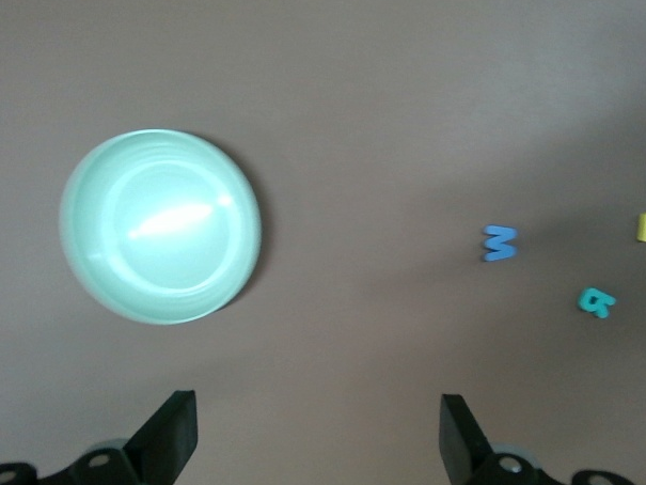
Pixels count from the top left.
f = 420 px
Which side edge of the image is the pale mint-green round plate seen at (160, 223) close to, left or right?
Answer: left
Would swinging the camera left bring the pale mint-green round plate seen at (160, 223) closer to the middle of the image?
Answer: yes
